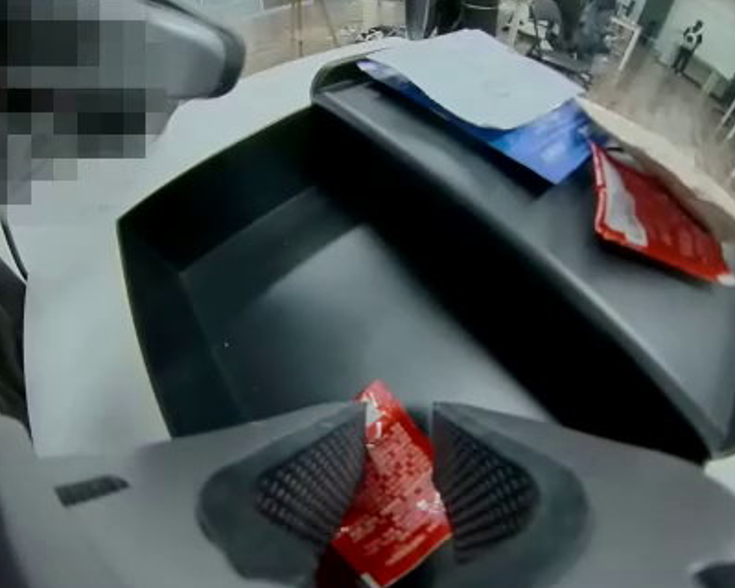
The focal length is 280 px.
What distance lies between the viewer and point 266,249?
0.528 ft

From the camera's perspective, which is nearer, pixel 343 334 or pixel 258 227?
pixel 343 334

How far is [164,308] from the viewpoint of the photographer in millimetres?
122

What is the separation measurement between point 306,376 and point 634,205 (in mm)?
157

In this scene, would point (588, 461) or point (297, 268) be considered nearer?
point (588, 461)

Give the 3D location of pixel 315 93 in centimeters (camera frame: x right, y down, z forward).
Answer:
(-3.0, -10.6, 12.7)

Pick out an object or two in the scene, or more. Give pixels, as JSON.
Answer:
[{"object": "small red packet", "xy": [393, 491]}]

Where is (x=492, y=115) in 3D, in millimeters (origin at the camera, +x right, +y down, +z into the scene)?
(51, -74, 94)

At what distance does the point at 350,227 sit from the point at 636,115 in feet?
11.101

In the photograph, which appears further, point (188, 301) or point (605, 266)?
point (188, 301)

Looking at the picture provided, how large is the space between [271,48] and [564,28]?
115.89 inches

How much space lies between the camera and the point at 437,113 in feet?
0.341

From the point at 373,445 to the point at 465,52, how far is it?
194mm

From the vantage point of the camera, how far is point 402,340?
13.2 cm

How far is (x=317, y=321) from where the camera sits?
0.140m

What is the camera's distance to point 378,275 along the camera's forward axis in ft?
0.482

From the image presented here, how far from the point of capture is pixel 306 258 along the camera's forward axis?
0.156 meters

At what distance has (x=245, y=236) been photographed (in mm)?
166
